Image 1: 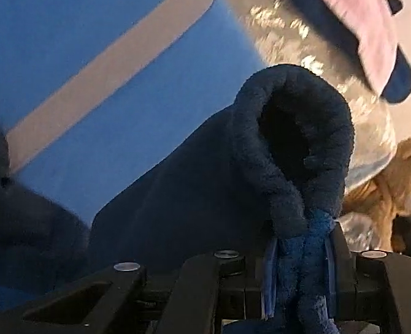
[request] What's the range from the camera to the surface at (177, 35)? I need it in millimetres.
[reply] 489 mm
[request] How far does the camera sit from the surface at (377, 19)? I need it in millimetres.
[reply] 619 mm
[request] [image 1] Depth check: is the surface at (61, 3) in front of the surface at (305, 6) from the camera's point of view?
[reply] yes
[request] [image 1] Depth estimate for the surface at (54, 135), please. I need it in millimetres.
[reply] 499 mm
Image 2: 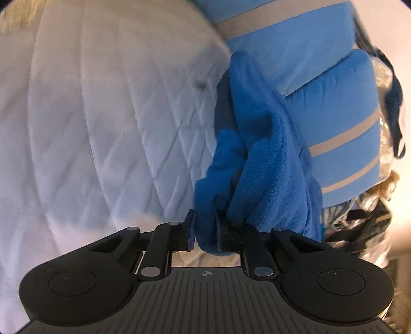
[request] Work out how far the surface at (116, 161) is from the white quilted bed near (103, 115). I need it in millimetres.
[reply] 40 mm
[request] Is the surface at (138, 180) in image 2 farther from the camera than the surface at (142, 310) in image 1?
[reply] yes
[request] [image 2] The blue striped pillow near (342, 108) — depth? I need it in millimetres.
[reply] 389 mm
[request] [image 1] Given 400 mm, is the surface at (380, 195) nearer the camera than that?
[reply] no
